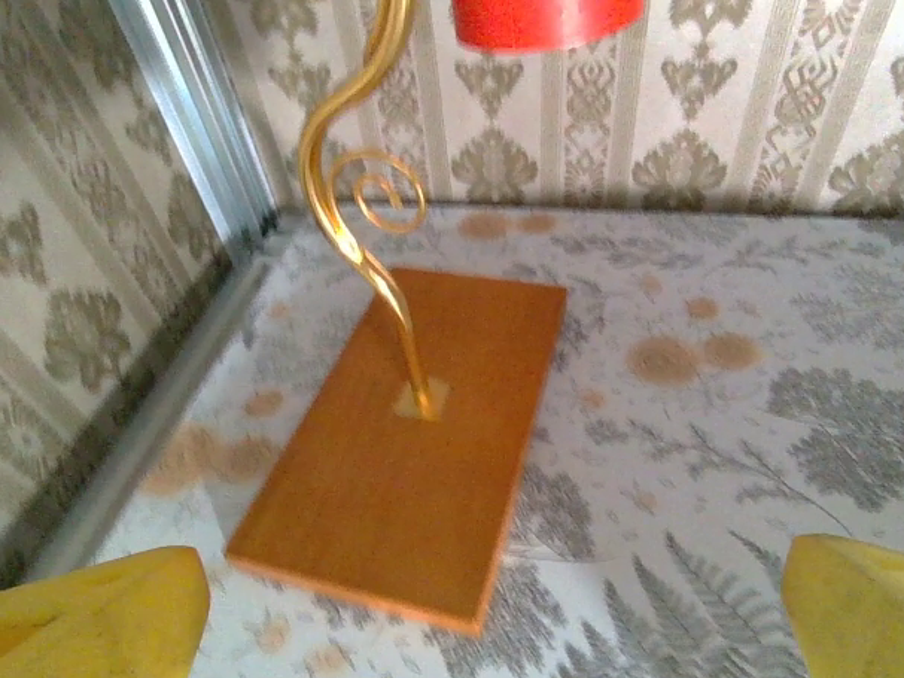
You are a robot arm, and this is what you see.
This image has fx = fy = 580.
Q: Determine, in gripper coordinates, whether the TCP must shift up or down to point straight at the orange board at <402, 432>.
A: down
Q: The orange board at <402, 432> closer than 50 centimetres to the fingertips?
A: yes
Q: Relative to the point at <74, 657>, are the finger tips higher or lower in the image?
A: higher
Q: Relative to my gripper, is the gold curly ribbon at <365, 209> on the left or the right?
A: left
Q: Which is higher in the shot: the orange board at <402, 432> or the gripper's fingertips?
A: the orange board at <402, 432>
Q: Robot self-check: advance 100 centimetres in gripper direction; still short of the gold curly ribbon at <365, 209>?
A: no
